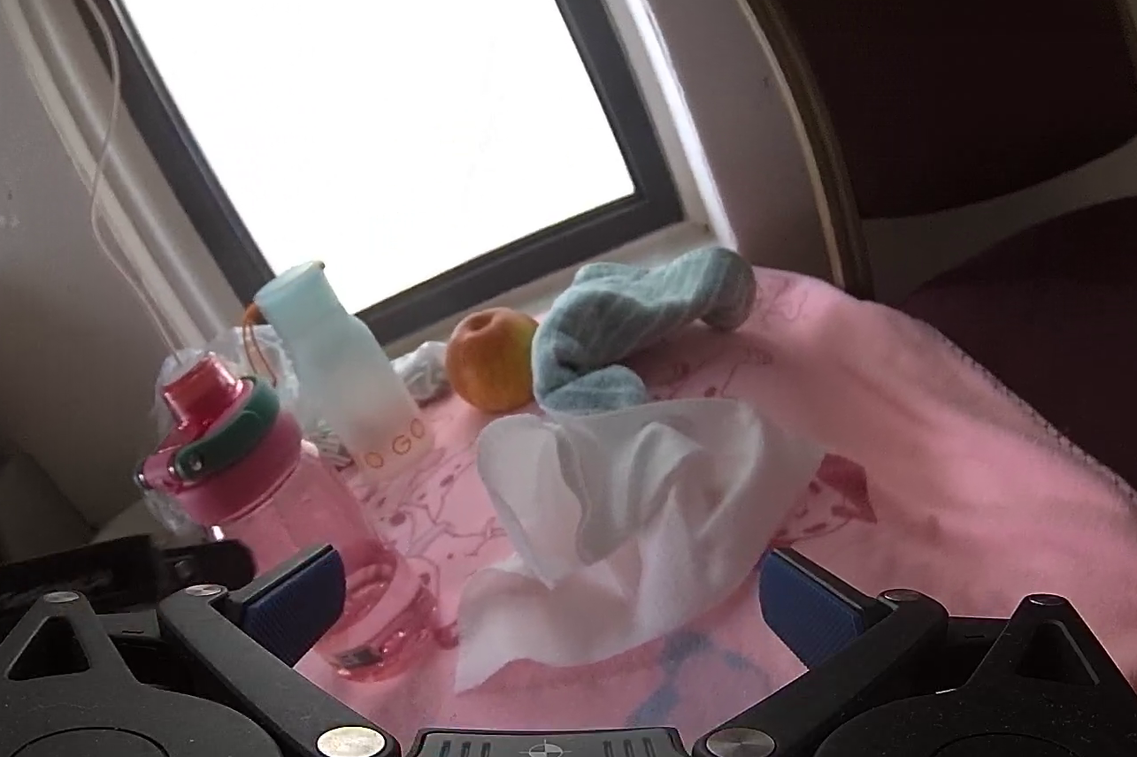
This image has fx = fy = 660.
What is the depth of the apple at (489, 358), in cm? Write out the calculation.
Actual size ≈ 7.6 cm
Endpoints: (486, 414), (493, 308)
Size in pixels = sqrt((493 - 486)^2 + (414 - 308)^2) = 106 px
Distance from the camera = focal length * actual size / size in pixels = 660 * 7.6 / 106 = 47.3 cm
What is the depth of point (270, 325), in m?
0.396
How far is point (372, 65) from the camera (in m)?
0.568
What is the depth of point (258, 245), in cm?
66.6
